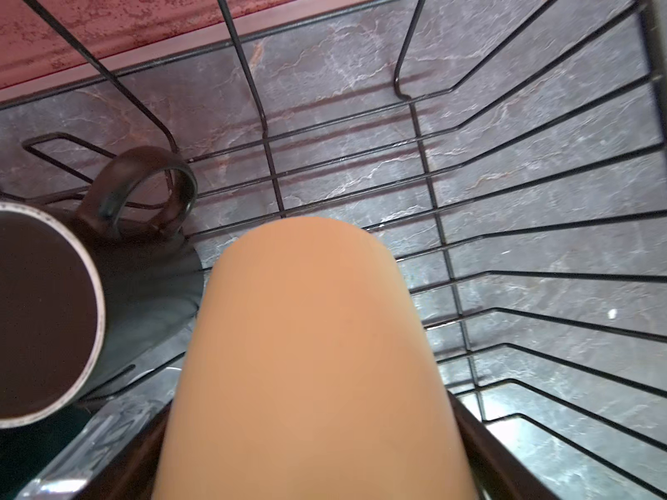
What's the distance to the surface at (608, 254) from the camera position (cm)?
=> 24.7 cm
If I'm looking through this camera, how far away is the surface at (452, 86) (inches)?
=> 9.2 in
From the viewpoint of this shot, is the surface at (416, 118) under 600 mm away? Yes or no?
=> Yes
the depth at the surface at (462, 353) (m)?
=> 0.239 m
